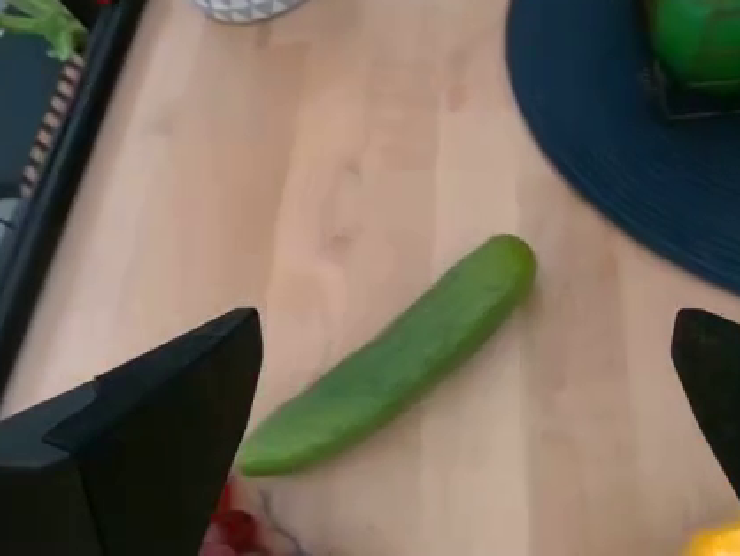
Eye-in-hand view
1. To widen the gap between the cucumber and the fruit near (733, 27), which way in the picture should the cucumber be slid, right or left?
Left
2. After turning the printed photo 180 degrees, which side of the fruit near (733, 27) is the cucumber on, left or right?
Right
